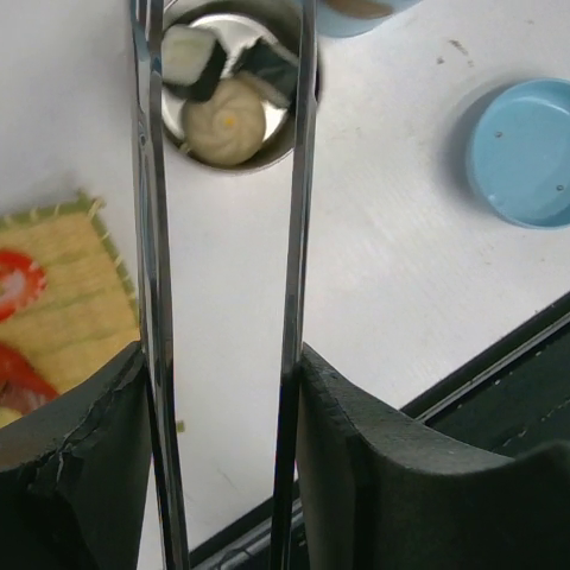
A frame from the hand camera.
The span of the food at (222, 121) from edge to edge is 58 millimetres.
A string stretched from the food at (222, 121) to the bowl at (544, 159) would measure 258 millimetres.
